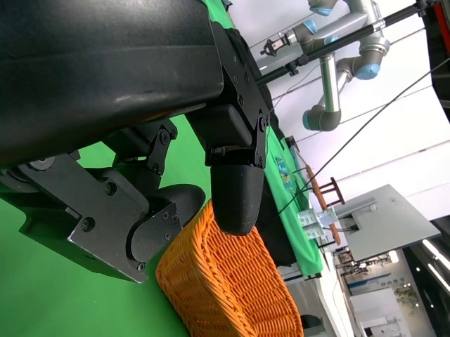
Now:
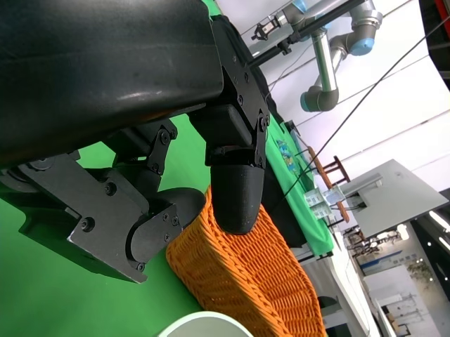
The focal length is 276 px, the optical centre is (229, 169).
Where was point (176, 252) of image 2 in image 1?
[166, 271]
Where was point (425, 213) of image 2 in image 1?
[415, 242]
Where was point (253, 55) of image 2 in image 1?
[260, 68]
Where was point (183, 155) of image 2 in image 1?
[182, 169]
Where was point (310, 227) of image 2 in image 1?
[301, 247]
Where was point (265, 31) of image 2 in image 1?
[274, 48]
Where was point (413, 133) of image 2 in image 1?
[410, 159]
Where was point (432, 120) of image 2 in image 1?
[430, 149]
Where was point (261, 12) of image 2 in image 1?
[272, 28]
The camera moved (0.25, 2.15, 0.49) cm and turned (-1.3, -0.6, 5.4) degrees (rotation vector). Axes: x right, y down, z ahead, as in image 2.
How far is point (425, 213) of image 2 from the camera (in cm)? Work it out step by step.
Same point in image 1: (415, 242)
Lens distortion: small
Without the rotation = (415, 242) rotated by (1.3, 0.6, -5.4) degrees = (424, 218)
Disparity in y = 218 - 213 = 5 px, too small to triangulate
Depth by eye ≈ 108.7 cm
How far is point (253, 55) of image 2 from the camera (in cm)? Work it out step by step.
Same point in image 1: (260, 68)
Lens distortion: small
Without the rotation = (260, 68) rotated by (1.3, 0.6, -5.4) degrees = (253, 58)
Disparity in y = 58 - 55 = 3 px, too small to triangulate
Depth by eye ≈ 137.0 cm
